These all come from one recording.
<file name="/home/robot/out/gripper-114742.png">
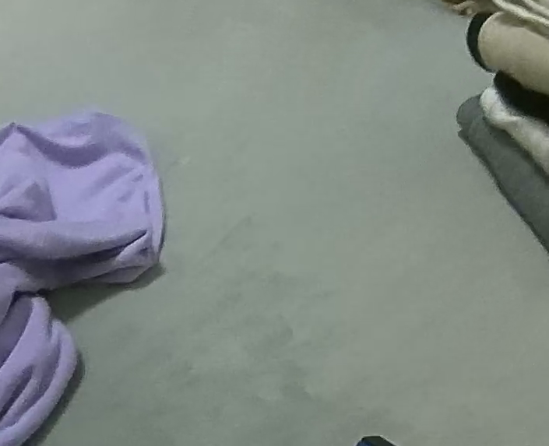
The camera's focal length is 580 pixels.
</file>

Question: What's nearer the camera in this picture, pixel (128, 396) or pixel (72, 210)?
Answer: pixel (128, 396)

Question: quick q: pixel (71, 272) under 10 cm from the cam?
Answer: no

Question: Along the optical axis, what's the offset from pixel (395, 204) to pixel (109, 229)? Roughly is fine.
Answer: -9 cm

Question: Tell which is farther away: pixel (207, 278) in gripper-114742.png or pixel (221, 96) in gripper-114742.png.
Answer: pixel (221, 96) in gripper-114742.png

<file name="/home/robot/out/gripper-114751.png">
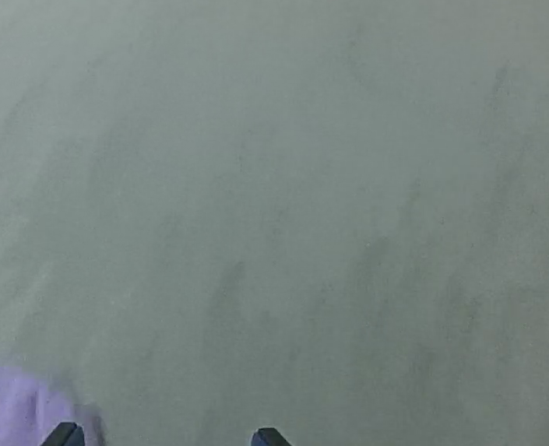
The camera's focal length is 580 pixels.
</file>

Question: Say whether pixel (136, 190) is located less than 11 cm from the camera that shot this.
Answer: no

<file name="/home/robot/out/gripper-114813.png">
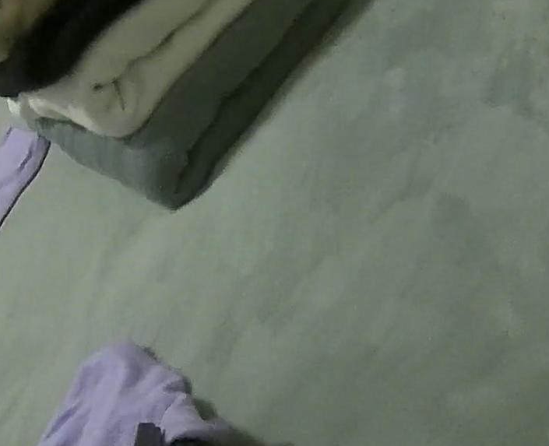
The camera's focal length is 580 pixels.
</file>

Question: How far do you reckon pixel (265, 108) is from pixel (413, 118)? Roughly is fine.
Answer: 8 cm

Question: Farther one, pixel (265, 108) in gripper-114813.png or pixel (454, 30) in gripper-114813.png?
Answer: pixel (265, 108) in gripper-114813.png

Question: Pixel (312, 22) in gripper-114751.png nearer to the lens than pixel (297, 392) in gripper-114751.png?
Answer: no

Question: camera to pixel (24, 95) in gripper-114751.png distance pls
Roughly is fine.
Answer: 44 cm

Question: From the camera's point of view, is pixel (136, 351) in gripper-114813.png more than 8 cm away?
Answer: yes

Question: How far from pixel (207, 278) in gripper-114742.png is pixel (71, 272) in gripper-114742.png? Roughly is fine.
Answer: 7 cm

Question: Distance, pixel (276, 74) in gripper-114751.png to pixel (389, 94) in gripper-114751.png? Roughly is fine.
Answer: 7 cm

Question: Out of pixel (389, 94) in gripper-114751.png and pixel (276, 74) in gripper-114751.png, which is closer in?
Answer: pixel (389, 94) in gripper-114751.png

